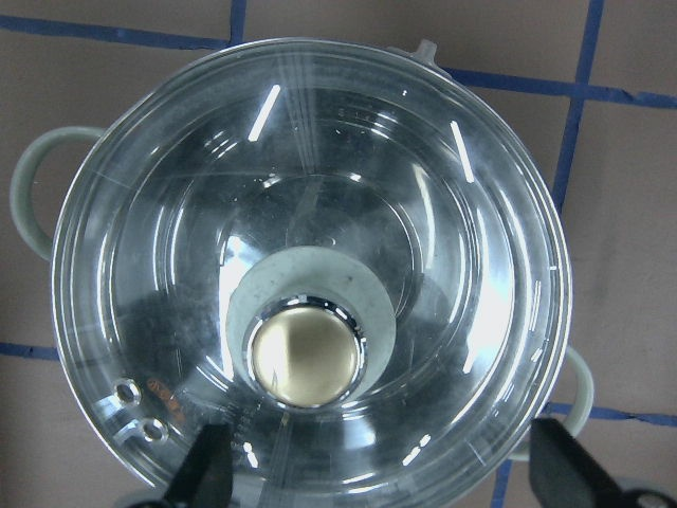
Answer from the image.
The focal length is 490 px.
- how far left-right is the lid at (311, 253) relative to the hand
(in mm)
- 23mm left.
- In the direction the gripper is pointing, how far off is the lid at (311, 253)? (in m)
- Still 0.039m.
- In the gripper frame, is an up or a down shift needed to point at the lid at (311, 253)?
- You'd move up.
